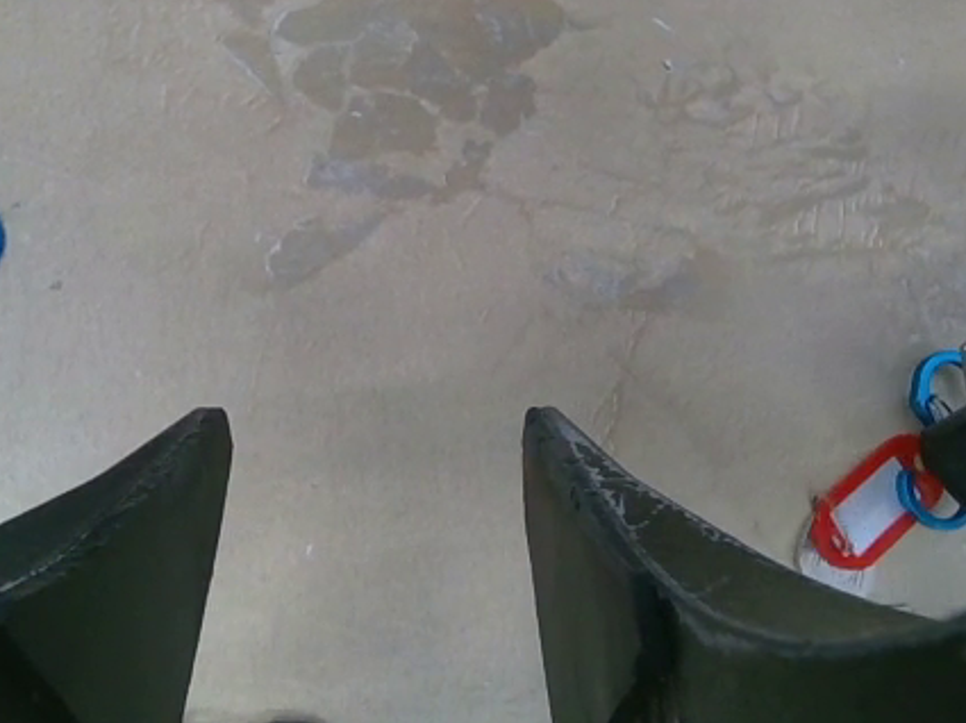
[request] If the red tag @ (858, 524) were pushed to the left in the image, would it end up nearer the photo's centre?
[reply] yes
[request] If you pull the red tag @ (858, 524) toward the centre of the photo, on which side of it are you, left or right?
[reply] left
